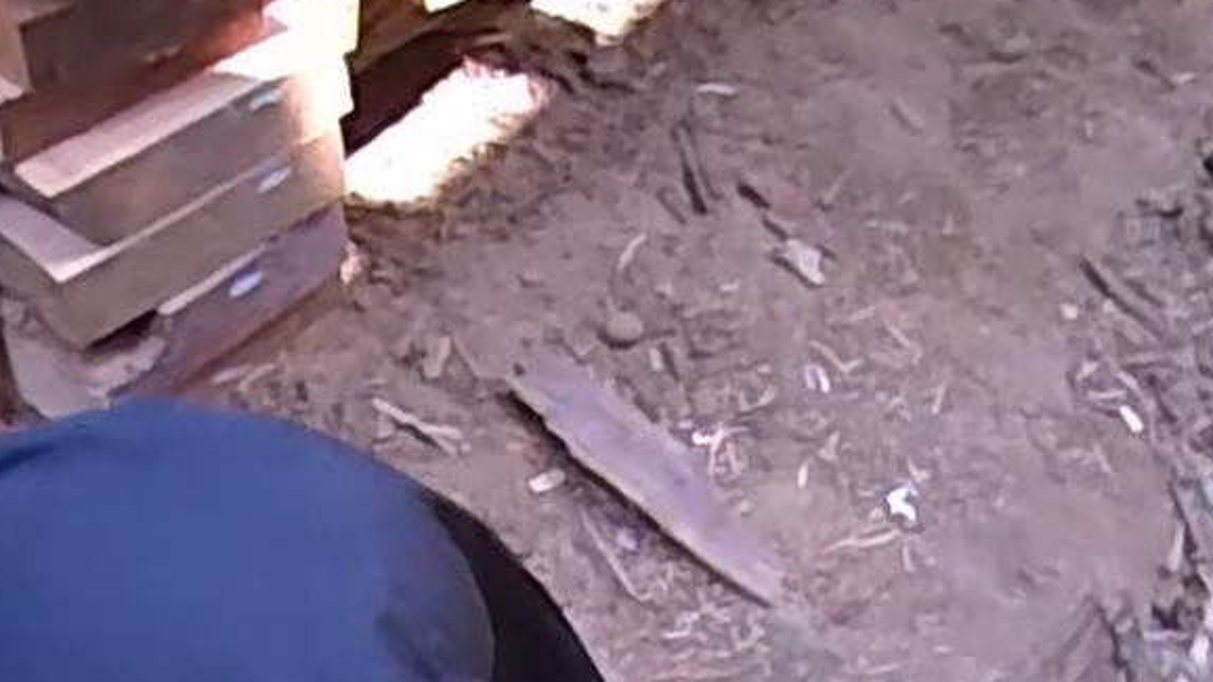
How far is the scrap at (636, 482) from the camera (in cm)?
92.9
